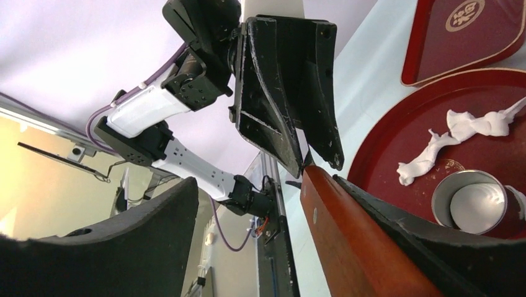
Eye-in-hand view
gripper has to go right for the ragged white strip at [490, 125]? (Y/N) Y.
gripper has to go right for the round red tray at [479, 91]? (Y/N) Y.
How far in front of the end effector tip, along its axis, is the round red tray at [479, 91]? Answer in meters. That'd be 0.196 meters.
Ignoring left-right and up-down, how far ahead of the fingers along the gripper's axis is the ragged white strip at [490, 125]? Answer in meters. The ragged white strip at [490, 125]: 0.132 meters.
